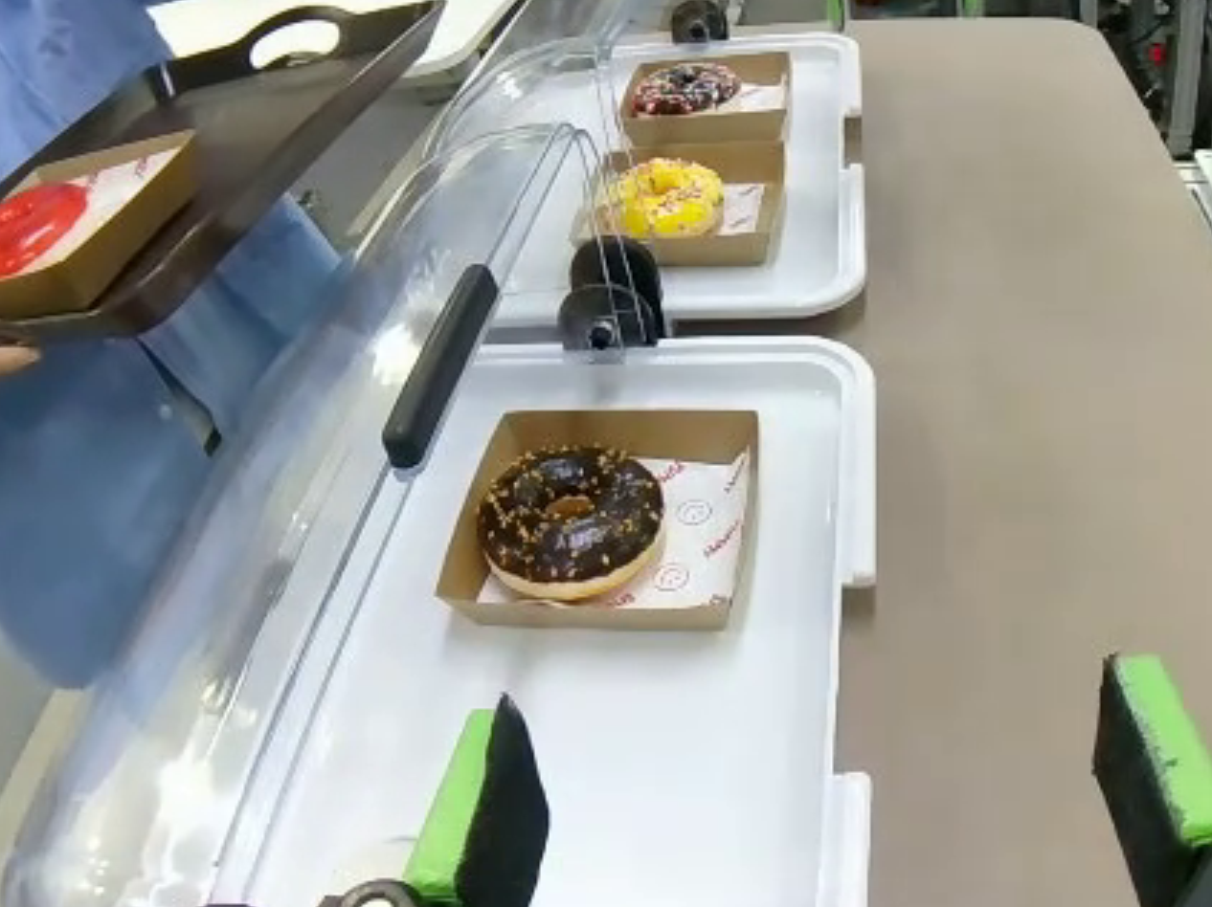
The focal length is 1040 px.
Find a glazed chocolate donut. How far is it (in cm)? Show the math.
Location: (567, 523)
Edges: (478, 525), (662, 525)
Size in the image = 662 - 478 = 184 px
Real size ~ 9.0 cm
Distance from the camera = focal length * real size / size in the image = 1040 * 9.0 / 184 = 50.9 cm
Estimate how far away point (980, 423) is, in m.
0.568
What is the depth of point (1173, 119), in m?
2.443
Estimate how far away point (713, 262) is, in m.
0.693
